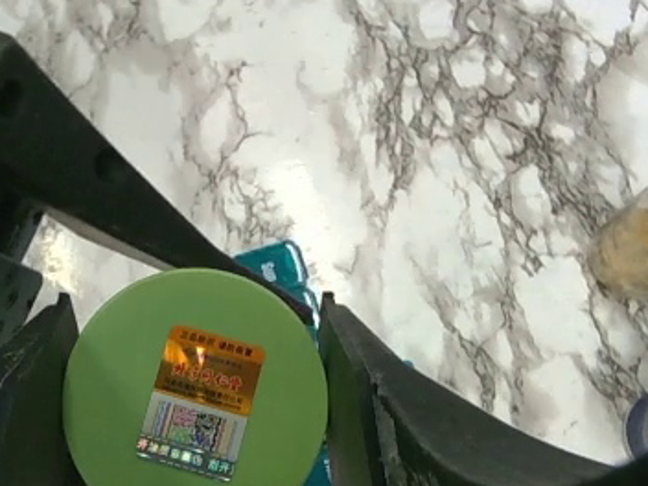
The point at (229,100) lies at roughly 18 inches from the camera.
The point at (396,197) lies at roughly 18 inches from the camera.
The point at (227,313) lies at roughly 5 inches from the camera.
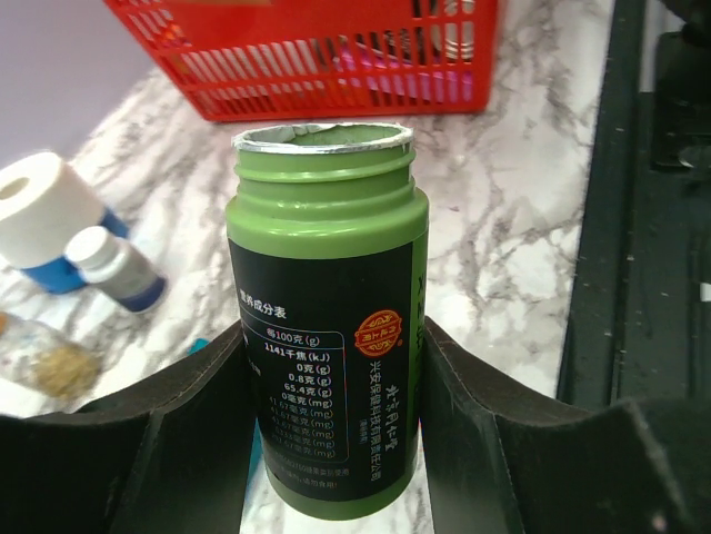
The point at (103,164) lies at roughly 24 inches from the camera.
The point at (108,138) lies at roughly 26 inches from the camera.
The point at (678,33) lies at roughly 18 inches from the camera.
